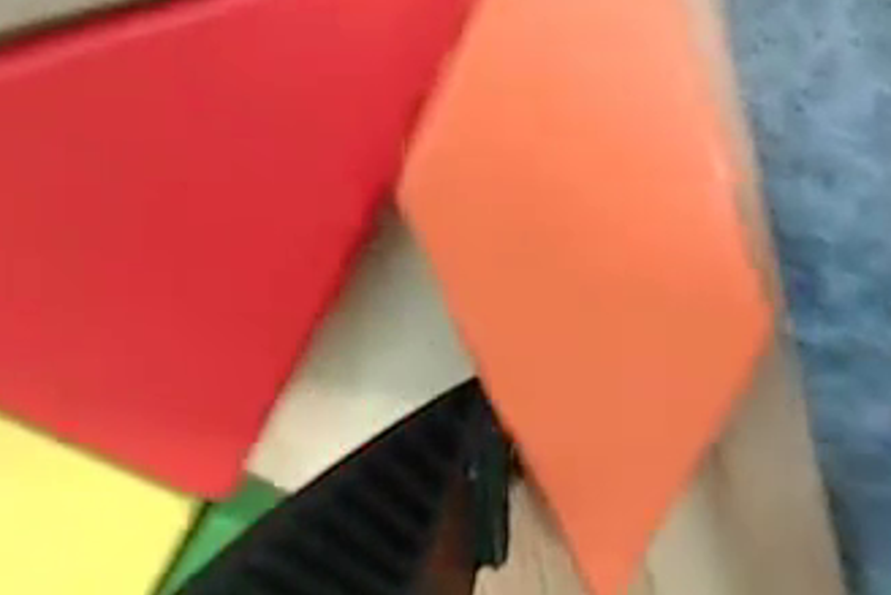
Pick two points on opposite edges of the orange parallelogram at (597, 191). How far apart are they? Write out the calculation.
True span: about 3.1 cm
Edges: (434, 260), (744, 130)
Span in pixels = sqrt((744 - 434)^2 + (260 - 130)^2) = 336 px
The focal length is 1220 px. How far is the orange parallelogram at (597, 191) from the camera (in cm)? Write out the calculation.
Depth = focal length * true span / span in pixels = 1220 * 3.1 / 336 = 11.3 cm
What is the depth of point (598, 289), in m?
0.108
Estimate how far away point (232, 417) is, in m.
0.121
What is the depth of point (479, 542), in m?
0.119
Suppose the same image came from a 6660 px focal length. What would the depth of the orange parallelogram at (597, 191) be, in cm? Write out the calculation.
Depth = focal length * true span / span in pixels = 6660 * 3.1 / 336 = 61.4 cm
